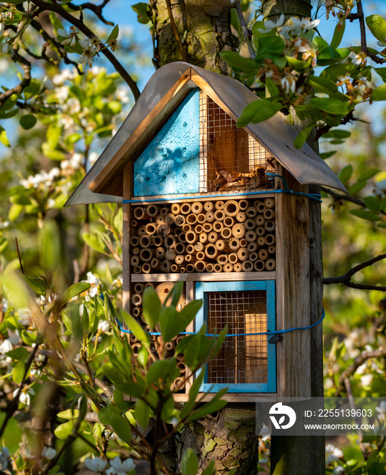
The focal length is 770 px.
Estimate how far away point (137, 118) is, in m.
0.702
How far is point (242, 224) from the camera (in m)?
0.672
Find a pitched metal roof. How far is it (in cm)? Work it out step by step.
Location: (161, 110)
Edge pixels: (110, 141), (293, 129)
Size in the image = √((293 - 110)² + (141 - 129)²) = 183 px
True size ≈ 16.6 cm
Depth = focal length × true size / size in the image = 770 × 16.6 / 183 = 69.8 cm
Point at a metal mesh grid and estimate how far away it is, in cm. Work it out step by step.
Location: (230, 153)
Edge pixels: (200, 93), (253, 190)
Size in the image = √((253 - 200)² + (190 - 93)²) = 111 px
True size ≈ 10.1 cm
Depth = focal length × true size / size in the image = 770 × 10.1 / 111 = 70.1 cm
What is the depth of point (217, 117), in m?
0.713
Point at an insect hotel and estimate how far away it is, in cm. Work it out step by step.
Location: (216, 225)
Edge pixels: (162, 68), (276, 396)
Size in the image = √((276 - 162)² + (396 - 68)²) = 347 px
True size ≈ 31.1 cm
Depth = focal length × true size / size in the image = 770 × 31.1 / 347 = 69.0 cm
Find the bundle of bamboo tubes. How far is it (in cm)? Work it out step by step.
Location: (204, 237)
Edge pixels: (130, 241), (274, 233)
Size in the image = √((274 - 130)² + (241 - 233)²) = 144 px
True size ≈ 12.8 cm
Depth = focal length × true size / size in the image = 770 × 12.8 / 144 = 68.4 cm
